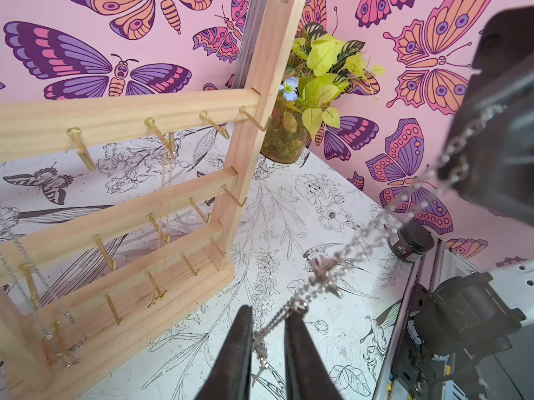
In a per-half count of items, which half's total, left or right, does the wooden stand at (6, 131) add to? left
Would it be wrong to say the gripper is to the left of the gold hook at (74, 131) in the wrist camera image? yes
